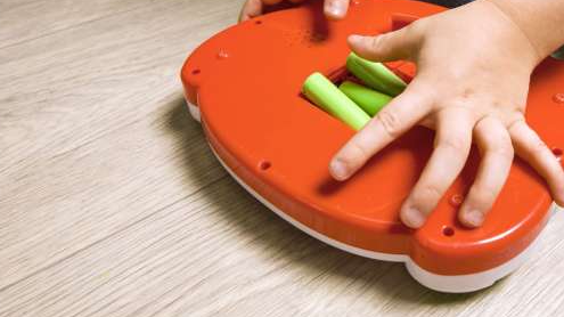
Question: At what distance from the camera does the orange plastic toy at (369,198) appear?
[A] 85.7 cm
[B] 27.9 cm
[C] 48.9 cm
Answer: [C]

